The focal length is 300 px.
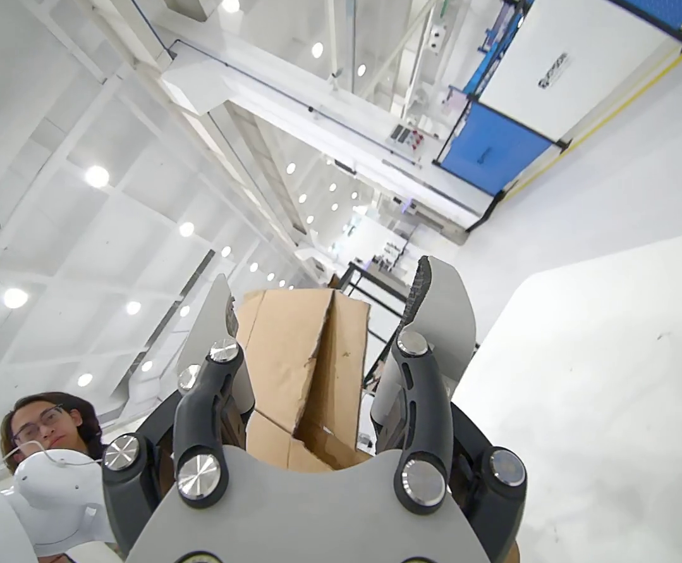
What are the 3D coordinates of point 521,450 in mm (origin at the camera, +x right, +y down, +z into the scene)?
(223, 214, 390)

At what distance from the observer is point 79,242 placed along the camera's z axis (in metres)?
3.067

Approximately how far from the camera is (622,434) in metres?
0.282

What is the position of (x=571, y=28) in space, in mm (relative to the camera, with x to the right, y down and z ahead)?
(1720, -1871, 2153)

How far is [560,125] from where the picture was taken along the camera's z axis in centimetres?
289.4

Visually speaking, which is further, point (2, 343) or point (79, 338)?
point (79, 338)

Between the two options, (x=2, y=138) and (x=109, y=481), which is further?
(x=2, y=138)

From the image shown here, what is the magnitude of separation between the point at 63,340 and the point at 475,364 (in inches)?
179.69

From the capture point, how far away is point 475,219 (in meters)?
4.293

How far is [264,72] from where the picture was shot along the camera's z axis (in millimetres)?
3071

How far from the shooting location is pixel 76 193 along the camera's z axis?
2.846 meters

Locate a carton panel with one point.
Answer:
[303,350]

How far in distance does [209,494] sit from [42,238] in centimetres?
400.4

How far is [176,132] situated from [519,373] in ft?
14.036

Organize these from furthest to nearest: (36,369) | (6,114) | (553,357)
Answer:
(36,369) → (6,114) → (553,357)

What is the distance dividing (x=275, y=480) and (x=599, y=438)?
1.243 feet

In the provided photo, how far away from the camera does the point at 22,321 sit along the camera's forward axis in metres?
2.856

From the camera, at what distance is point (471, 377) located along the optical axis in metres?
0.637
